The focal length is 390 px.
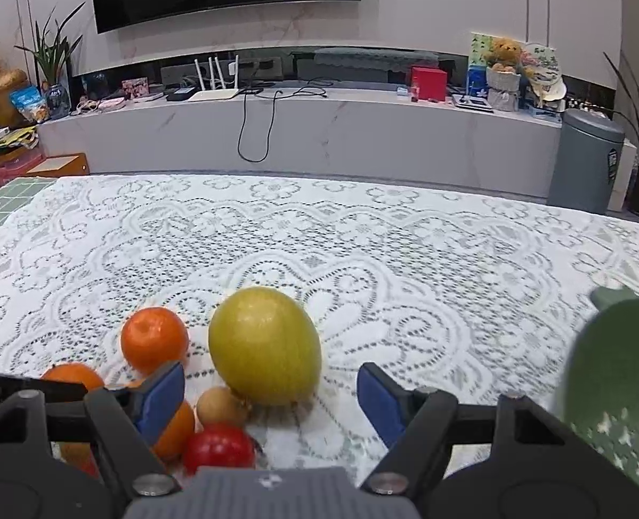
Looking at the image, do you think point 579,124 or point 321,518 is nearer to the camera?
point 321,518

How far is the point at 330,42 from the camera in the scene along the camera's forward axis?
4.960 feet

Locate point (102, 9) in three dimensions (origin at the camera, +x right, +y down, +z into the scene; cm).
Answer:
(-97.9, -121.3, 141.4)

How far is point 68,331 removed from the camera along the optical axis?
0.866ft

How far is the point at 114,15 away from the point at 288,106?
0.990 meters

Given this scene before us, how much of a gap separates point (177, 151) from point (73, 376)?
1.592 meters

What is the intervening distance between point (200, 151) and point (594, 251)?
153.3cm

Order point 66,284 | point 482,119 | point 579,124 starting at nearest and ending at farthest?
point 66,284 → point 579,124 → point 482,119

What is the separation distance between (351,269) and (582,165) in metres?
1.248

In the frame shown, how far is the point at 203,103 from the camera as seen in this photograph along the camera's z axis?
147.9 cm

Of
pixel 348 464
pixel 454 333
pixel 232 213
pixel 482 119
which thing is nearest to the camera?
pixel 348 464

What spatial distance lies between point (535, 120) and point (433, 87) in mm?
427

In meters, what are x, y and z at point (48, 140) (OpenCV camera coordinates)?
(-1.384, -0.645, 1.668)

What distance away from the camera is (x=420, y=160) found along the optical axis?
1469mm

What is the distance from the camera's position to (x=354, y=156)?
1506 mm

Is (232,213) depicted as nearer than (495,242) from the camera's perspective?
No

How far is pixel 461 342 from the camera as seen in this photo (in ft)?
0.862

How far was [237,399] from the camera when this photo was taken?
7.92 inches

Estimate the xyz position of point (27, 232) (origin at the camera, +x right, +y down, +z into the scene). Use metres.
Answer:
(-0.363, -0.038, 0.405)

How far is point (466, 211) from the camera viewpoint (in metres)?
0.427

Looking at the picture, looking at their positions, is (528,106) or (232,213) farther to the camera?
(528,106)

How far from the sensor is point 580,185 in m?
1.174

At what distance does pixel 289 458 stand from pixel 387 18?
1.665 m
